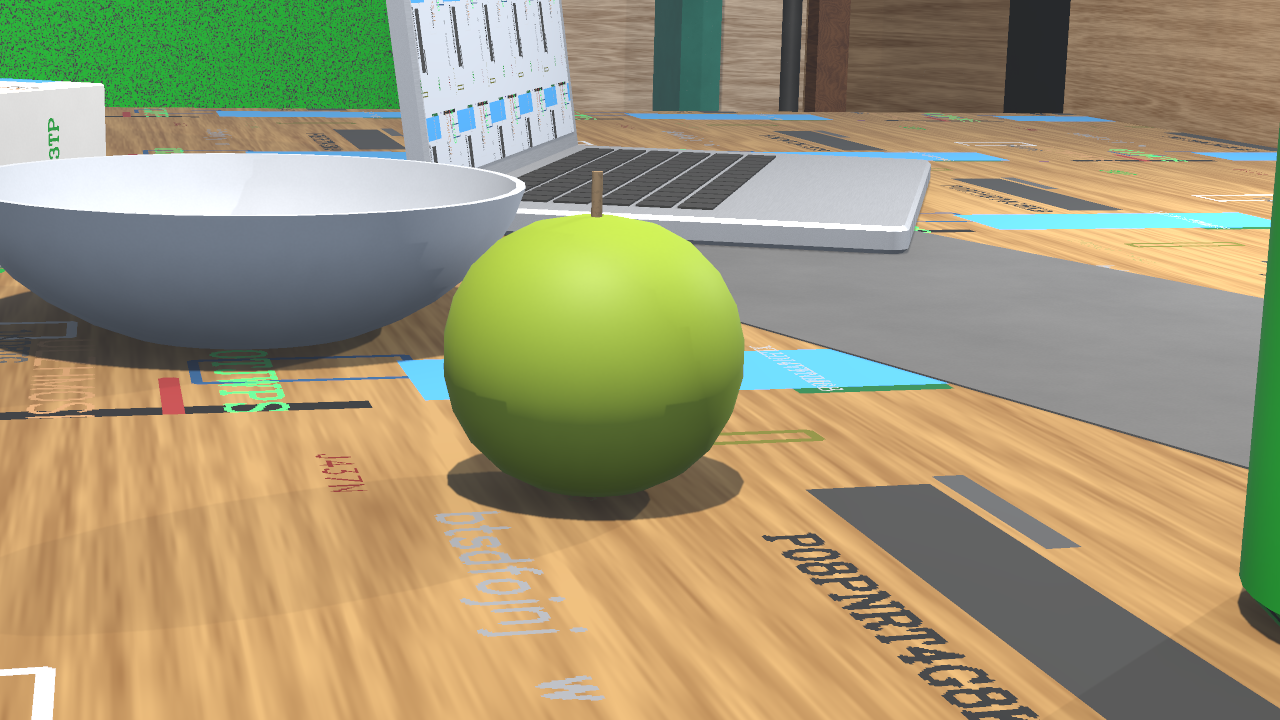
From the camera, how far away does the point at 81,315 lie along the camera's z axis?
0.59m

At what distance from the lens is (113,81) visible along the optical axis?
10.106 ft

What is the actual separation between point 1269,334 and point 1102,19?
138.2cm

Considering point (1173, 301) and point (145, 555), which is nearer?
point (145, 555)

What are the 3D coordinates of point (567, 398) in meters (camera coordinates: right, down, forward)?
(-0.015, 0.008, 0.414)

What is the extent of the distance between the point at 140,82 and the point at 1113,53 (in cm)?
189.1

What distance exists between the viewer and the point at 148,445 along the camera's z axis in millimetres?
481

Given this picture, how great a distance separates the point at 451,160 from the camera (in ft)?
2.97

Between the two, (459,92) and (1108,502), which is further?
(459,92)

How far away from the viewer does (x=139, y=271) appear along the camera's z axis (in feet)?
1.82

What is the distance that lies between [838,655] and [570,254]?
0.12m

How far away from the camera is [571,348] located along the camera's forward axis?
412 mm

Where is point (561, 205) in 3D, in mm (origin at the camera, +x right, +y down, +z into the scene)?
(-35, -69, 878)

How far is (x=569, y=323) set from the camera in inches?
16.25

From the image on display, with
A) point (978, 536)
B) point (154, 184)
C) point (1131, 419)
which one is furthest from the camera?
point (154, 184)

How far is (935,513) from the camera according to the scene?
0.44 meters

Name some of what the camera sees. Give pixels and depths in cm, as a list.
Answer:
- bowl (247,256): 55.1 cm

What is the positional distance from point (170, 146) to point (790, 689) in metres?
0.97
